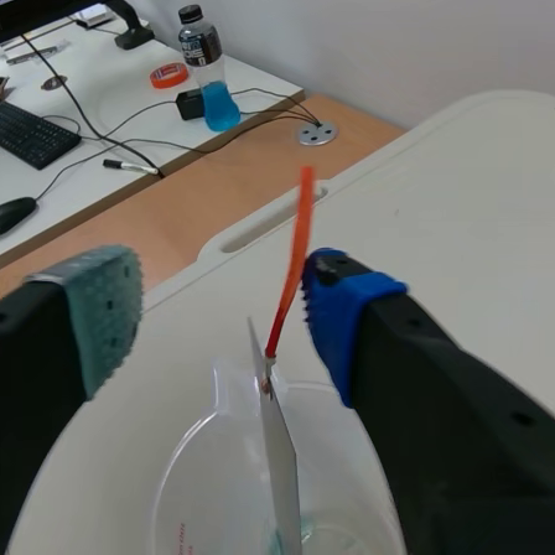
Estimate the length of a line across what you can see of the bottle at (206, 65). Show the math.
Real size ~ 22.2 cm
Endpoints: (189, 6), (225, 129)
Apparent size = sqrt((225 - 189)**2 + (129 - 6)**2) = 128 px
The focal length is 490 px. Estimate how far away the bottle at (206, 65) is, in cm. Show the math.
Depth = focal length * real size / apparent size = 490 * 22.2 / 128 = 85.0 cm
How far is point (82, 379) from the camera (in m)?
0.089
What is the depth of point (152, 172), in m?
0.885
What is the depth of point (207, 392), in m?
0.303
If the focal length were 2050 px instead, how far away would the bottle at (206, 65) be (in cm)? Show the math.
Depth = focal length * real size / apparent size = 2050 * 22.2 / 128 = 355.5 cm
